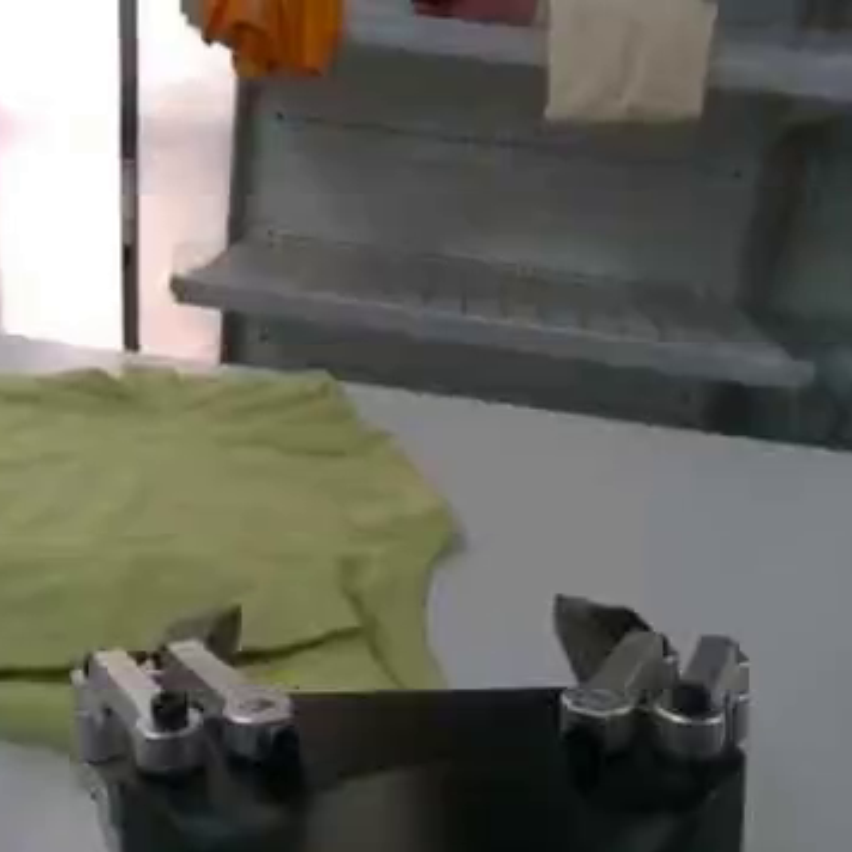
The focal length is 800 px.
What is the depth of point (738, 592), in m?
0.375
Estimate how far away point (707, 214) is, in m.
1.341
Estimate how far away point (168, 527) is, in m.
0.371
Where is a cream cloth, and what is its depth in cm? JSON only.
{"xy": [628, 46], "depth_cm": 94.5}
